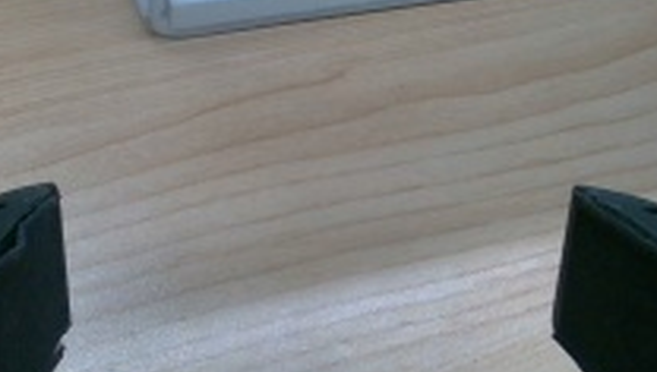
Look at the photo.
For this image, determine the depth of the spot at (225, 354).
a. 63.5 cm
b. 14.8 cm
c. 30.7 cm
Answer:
b
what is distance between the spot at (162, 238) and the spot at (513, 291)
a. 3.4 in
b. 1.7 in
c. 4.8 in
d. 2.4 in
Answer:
a
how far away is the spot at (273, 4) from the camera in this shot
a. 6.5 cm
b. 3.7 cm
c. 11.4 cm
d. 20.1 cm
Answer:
d
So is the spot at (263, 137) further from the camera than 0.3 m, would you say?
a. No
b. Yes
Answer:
a
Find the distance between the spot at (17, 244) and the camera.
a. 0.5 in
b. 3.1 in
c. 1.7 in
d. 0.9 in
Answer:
b
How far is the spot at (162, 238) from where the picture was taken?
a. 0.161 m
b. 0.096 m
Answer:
a
